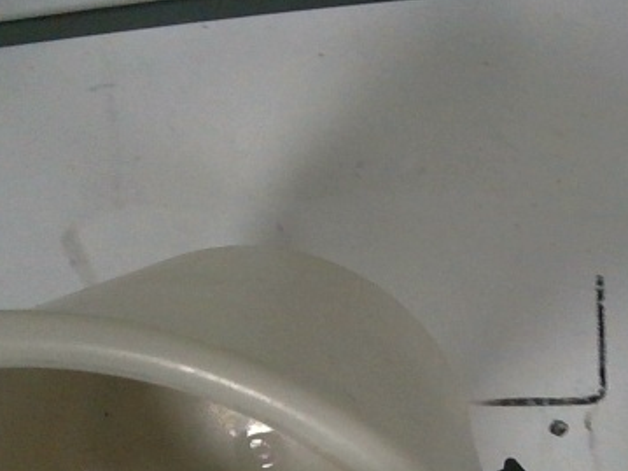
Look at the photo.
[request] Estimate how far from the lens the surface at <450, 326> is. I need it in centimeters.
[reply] 20.2 cm
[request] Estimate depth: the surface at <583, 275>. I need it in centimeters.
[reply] 19.3 cm
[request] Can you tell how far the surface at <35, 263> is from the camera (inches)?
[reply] 9.6 in
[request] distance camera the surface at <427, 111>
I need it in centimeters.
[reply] 21.2 cm
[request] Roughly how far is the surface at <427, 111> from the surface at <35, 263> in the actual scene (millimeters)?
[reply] 138 mm
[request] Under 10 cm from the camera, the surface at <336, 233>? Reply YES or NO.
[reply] NO
